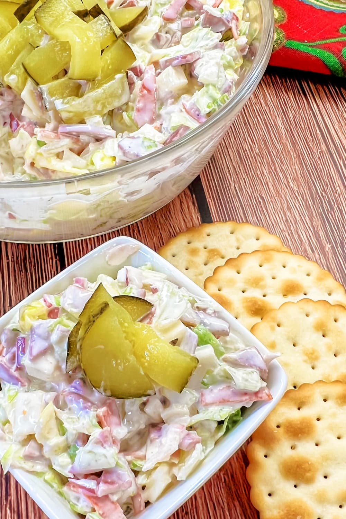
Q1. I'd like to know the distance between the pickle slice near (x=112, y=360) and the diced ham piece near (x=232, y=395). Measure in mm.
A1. 54 millimetres.

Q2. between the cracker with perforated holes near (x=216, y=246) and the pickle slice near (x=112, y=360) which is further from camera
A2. The cracker with perforated holes.

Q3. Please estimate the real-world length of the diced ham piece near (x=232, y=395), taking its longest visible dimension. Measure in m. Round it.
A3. 0.03 metres.

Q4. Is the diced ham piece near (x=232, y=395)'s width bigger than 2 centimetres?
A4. Nope.

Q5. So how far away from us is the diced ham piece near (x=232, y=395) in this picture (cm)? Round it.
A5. 36 centimetres.

